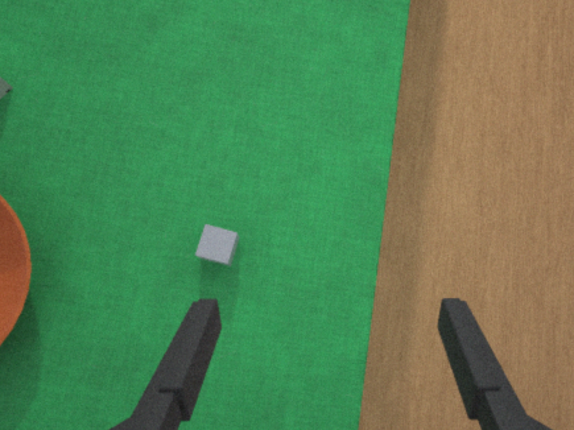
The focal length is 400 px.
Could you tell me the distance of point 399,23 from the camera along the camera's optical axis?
448 mm

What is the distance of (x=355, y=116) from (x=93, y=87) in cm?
25.9

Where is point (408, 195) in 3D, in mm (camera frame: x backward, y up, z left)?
(-1076, 53, -339)

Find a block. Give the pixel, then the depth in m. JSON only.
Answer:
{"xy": [218, 244], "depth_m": 0.361}

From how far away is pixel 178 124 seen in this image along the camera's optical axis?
0.412 meters

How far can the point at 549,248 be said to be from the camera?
1.062 m

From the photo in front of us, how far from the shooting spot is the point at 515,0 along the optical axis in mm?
1223

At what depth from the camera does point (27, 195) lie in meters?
0.392

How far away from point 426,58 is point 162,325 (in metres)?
1.106

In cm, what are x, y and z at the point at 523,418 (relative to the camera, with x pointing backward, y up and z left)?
(-9.2, -5.1, -5.9)

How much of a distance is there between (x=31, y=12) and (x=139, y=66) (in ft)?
0.370

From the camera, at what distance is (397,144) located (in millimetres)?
1106

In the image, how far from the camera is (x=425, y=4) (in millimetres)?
1202

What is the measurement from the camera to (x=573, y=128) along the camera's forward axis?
44.97 inches
